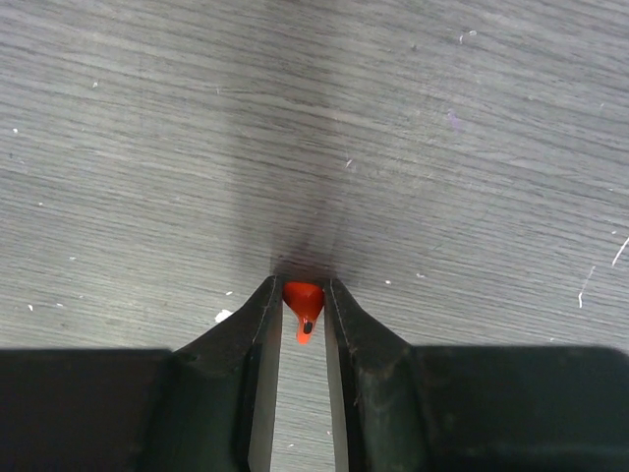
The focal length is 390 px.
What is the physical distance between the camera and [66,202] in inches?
5.29

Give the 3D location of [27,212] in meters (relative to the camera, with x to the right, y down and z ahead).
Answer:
(-0.101, -0.010, 0.137)

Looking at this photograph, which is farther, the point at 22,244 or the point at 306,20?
the point at 22,244

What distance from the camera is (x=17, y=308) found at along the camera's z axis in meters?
0.161

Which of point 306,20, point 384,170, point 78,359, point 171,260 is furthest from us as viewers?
point 171,260

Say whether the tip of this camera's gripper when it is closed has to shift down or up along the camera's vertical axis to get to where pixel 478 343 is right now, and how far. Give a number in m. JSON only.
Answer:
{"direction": "down", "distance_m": 0.027}

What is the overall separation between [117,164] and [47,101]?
0.026 metres

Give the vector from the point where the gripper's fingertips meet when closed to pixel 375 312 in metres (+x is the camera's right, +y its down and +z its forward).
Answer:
(0.029, 0.011, 0.009)

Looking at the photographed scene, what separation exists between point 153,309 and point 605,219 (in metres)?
0.174

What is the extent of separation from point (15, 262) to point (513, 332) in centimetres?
20.4

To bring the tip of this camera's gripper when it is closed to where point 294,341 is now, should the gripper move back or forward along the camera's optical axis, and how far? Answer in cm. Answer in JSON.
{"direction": "forward", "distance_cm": 1.8}

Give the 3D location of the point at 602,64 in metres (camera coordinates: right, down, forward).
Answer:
(0.082, -0.049, 0.107)

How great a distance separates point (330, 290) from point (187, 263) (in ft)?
0.189

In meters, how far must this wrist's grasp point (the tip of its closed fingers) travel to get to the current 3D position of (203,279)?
0.039

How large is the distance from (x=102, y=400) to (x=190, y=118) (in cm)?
10.3

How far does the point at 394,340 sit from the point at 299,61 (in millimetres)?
80

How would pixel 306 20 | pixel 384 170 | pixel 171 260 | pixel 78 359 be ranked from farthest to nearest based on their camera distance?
pixel 171 260 → pixel 384 170 → pixel 306 20 → pixel 78 359

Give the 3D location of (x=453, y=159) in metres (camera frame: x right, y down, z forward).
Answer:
(0.046, -0.026, 0.123)

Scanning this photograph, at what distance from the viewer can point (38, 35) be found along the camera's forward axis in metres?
0.107

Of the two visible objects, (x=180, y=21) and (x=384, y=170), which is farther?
(x=384, y=170)

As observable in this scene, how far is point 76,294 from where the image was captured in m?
0.157

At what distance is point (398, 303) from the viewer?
0.509 feet

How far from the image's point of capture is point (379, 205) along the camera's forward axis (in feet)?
0.434

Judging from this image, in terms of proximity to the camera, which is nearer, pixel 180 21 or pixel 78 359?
pixel 78 359

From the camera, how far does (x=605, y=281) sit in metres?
0.147

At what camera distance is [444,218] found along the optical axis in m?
0.134

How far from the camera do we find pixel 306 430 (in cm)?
20.2
